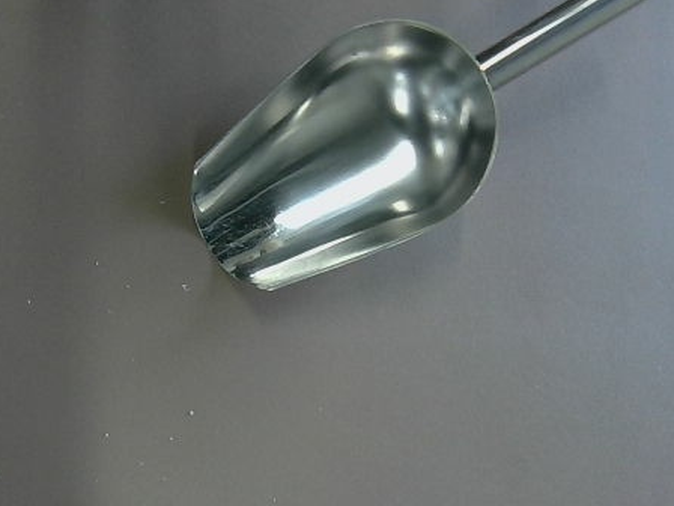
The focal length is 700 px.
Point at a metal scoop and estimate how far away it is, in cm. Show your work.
Location: (346, 151)
Endpoints: (384, 21), (480, 181)
Apparent size = sqrt((480 - 384)^2 + (181 - 21)^2) = 187 px
True size: about 8.6 cm
Distance = focal length * true size / apparent size = 700 * 8.6 / 187 = 32.2 cm
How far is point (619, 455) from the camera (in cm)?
37.7
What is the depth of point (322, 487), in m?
0.359
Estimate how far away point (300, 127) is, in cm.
32.8
